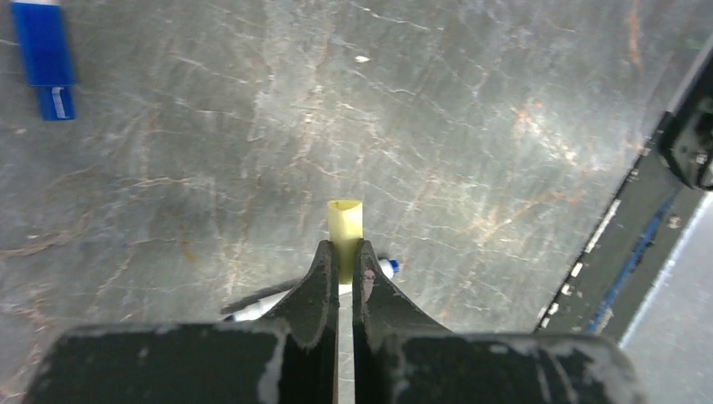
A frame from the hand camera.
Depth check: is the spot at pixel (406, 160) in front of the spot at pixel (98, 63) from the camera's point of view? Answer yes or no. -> No.
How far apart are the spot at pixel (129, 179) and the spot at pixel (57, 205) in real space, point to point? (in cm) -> 2.4
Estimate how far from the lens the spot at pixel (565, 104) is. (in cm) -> 24.0
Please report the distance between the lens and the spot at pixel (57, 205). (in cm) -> 13.5
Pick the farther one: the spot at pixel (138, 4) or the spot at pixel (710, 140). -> spot at pixel (710, 140)
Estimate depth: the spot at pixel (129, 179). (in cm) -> 14.3
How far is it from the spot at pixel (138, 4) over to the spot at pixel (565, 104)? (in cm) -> 23.0
